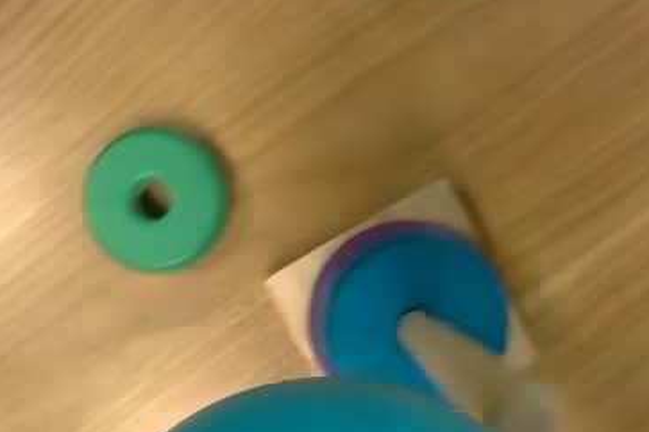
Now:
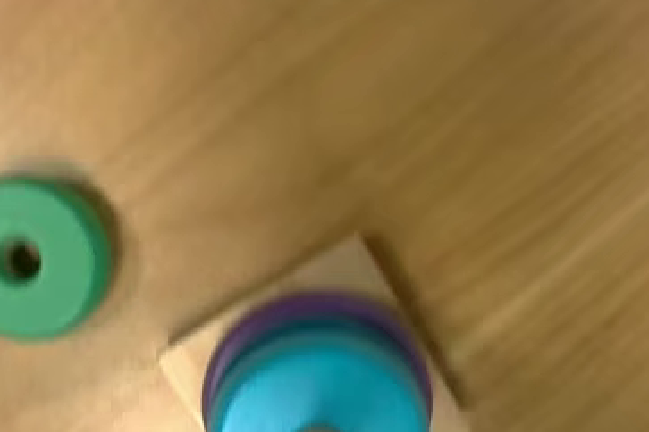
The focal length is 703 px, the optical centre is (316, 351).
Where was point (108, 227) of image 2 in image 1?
[227, 177]
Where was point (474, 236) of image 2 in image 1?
[543, 205]
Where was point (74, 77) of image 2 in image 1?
[208, 48]
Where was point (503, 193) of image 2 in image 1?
[569, 169]
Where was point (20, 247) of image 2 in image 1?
[154, 188]
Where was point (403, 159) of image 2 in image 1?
[485, 135]
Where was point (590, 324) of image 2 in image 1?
[640, 288]
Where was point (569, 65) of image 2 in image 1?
[630, 62]
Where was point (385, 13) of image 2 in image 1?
[476, 10]
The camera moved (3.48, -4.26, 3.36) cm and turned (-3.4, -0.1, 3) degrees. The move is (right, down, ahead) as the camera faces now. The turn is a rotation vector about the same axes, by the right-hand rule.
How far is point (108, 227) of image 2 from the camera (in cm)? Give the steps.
In image 1: (227, 177)
Lens distortion: small
With the camera's turn undone = (227, 177) rotated by (3.4, 0.1, -3) degrees = (217, 137)
Parallax in x = 217 - 108 = 109 px
Pixels from centre = 217 - 316 = -99 px
Depth = (focal length * move right - pixels from centre * move ahead) / parallax = (703 * 3.48 - (-99) * 3.36) / 109 = (2446.44 - (-332.64)) / 109 = 2779.08 / 109 = 25.5 cm
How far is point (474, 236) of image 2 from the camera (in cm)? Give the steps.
In image 1: (543, 205)
Lens distortion: small
With the camera's turn undone = (543, 205) rotated by (3.4, 0.1, -3) degrees = (539, 149)
Parallax in y = 149 - 236 = -87 px
Pixels from centre = 149 - 351 = -202 px
Depth = (focal length * move down - pixels from centre * move ahead) / parallax = (703 * (-4.26) - (-202) * 3.36) / (-87) = (-2994.78 - (-678.72)) / (-87) = -2316.06 / (-87) = 26.6 cm
